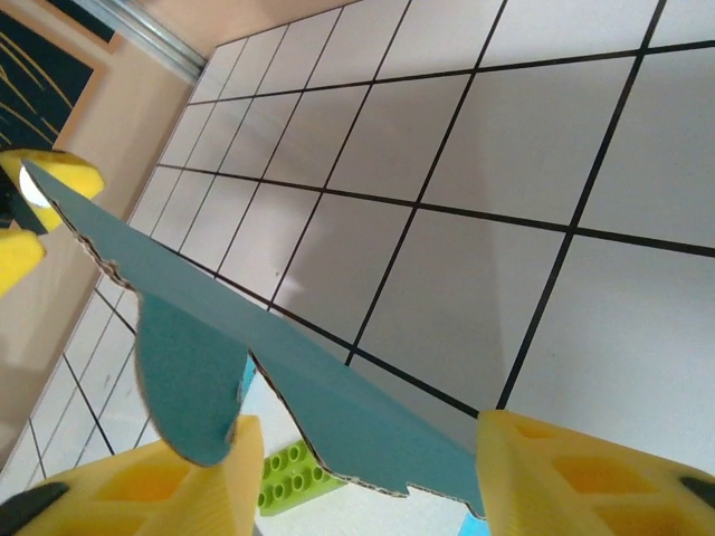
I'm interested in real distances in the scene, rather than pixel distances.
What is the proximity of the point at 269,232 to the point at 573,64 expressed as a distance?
0.255m

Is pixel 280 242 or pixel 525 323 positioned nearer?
pixel 525 323

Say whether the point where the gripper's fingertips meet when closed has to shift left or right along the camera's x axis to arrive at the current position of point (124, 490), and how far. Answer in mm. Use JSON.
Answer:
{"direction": "left", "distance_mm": 38}

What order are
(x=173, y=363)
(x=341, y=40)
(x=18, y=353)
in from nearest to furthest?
(x=173, y=363), (x=341, y=40), (x=18, y=353)

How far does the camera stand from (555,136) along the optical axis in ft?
0.776

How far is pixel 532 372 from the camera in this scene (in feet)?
0.662

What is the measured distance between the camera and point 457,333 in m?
0.234

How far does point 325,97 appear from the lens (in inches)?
15.92

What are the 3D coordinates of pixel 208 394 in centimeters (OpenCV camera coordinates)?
(-2.6, 2.2, 7.8)

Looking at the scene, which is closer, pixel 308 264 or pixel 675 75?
pixel 675 75

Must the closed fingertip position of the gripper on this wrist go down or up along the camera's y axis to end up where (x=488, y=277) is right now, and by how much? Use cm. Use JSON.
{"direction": "up", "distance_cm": 3.2}

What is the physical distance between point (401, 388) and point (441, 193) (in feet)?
0.395

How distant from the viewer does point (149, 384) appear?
7.0 centimetres

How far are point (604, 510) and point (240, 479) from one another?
58mm

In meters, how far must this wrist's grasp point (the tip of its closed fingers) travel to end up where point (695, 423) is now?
0.139

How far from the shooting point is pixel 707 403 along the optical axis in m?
0.158

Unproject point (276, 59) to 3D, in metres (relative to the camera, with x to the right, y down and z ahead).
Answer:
(-0.092, -0.244, 0.502)

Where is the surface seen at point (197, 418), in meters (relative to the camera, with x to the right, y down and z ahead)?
(-0.027, 0.024, 0.073)

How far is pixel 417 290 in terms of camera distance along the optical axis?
0.260 m

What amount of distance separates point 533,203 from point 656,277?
70 mm

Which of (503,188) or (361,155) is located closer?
(503,188)

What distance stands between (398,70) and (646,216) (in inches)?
8.86

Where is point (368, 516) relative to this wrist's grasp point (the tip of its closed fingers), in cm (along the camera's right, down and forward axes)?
(0.4, 9.3, 13.6)

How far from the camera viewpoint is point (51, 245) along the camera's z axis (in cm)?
66.4

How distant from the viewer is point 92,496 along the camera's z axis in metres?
0.061

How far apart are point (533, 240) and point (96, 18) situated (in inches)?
28.39

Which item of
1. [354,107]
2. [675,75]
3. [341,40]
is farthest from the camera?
[341,40]
